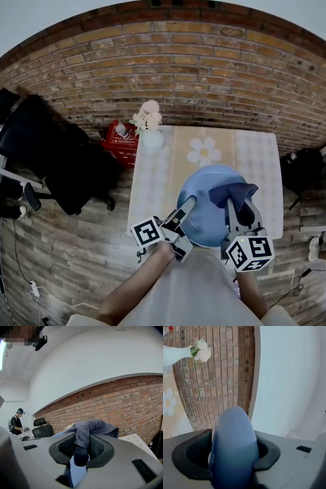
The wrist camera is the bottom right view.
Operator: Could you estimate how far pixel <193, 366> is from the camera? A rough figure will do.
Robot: Approx. 42 cm.
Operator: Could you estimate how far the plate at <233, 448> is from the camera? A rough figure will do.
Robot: Approx. 7 cm.
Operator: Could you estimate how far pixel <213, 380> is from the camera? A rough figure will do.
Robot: Approx. 58 cm.
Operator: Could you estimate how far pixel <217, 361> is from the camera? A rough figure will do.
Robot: Approx. 49 cm.
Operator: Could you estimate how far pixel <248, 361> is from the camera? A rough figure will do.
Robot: Approx. 61 cm.
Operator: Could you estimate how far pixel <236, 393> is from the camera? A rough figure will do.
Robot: Approx. 76 cm.
